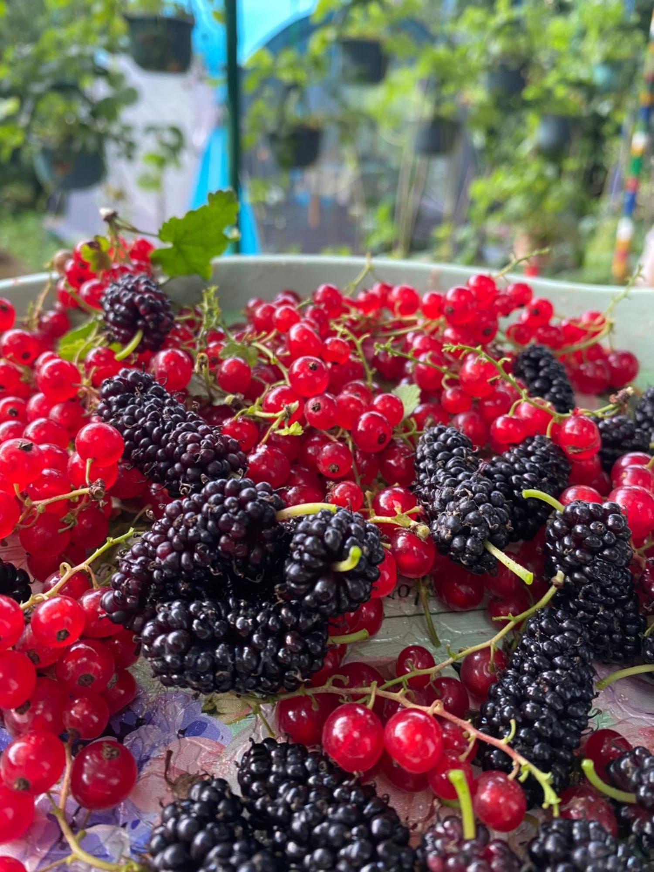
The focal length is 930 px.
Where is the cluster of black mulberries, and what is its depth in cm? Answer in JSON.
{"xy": [541, 699], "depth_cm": 12.5}
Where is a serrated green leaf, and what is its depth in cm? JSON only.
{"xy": [197, 236], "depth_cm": 19.8}
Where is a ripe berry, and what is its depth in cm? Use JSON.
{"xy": [353, 737], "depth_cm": 12.2}
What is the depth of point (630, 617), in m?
0.14
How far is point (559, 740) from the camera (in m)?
0.12
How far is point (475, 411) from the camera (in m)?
0.17
